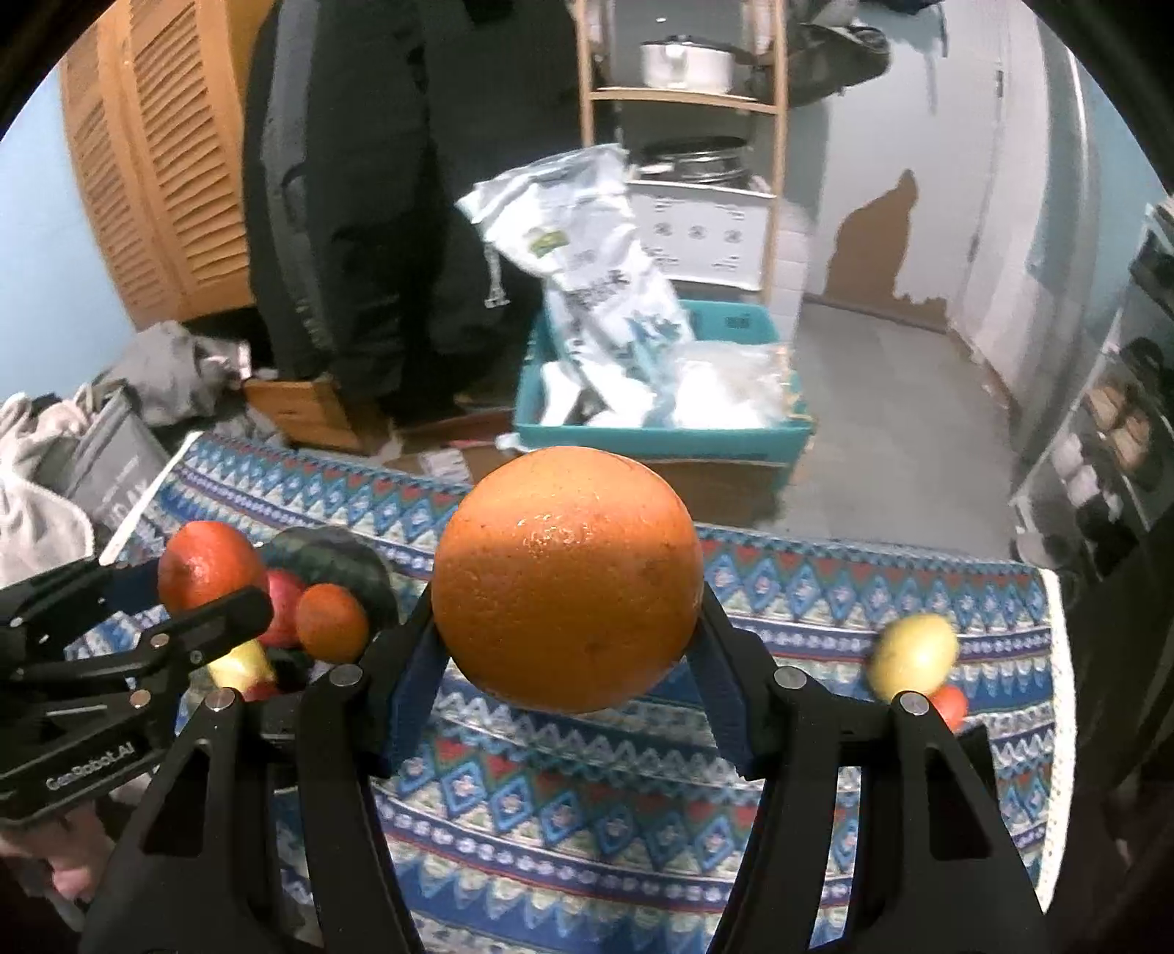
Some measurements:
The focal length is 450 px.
### Depth of the patterned cloth from the viewer (millimeters)?
246 mm.

### Range to the larger orange (millimeters)?
81 mm.

### Tell me the distance between the camera and the yellow fruit. [millimeters]
239 mm.

### need distance the yellow fruit located at (914, 654) to the larger orange located at (566, 580)
[millimeters]
320 mm.

